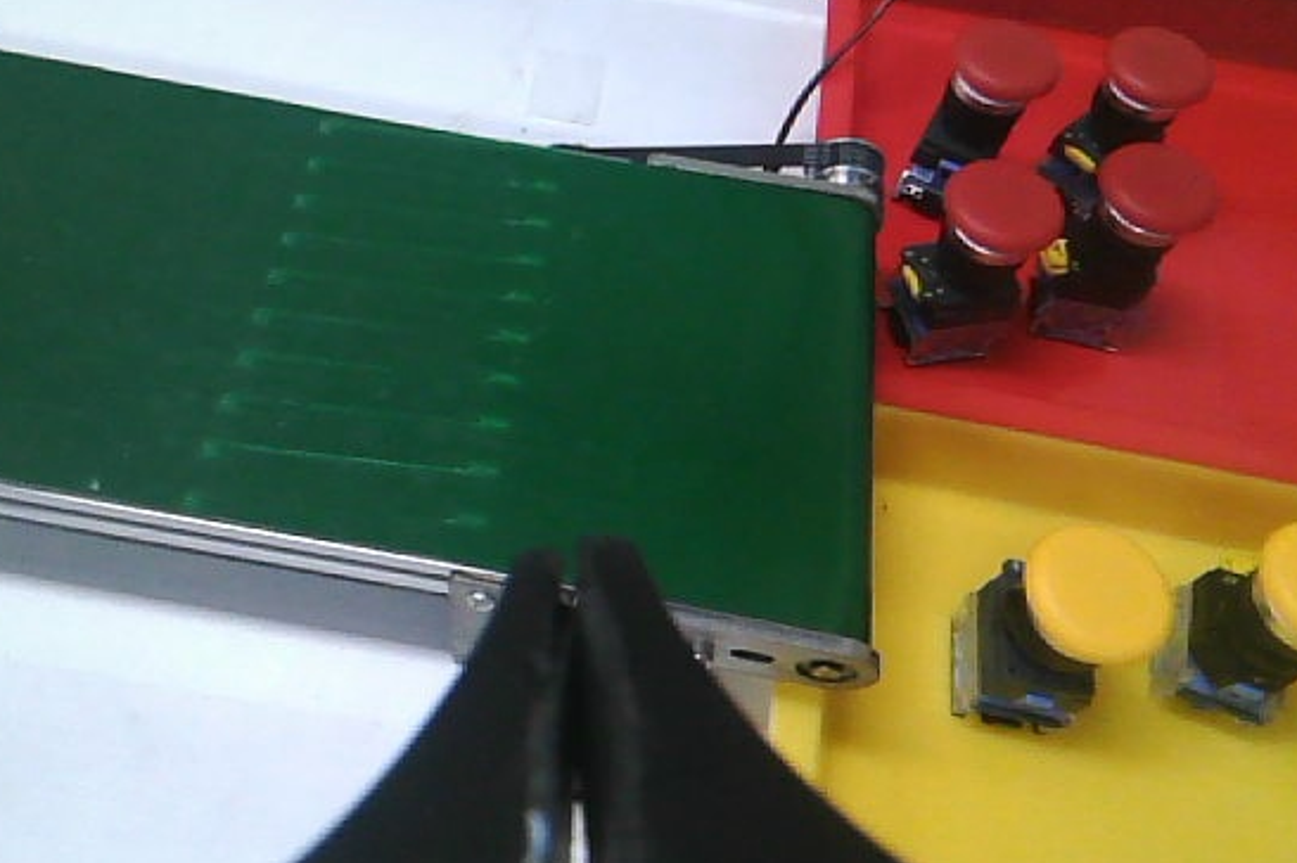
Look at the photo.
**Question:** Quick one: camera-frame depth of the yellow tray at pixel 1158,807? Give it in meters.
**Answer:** 0.346 meters from the camera.

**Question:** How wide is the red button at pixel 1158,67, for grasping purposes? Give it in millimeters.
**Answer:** Roughly 35 millimeters.

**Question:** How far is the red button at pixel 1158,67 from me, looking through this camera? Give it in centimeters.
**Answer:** About 41.2 centimeters.

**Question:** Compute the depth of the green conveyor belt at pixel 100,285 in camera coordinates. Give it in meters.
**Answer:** Roughly 0.343 meters.

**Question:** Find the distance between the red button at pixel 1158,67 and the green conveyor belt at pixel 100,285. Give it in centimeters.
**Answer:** That's roughly 35.9 centimeters.

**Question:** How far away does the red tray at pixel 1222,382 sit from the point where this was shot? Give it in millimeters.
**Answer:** Around 431 millimeters.

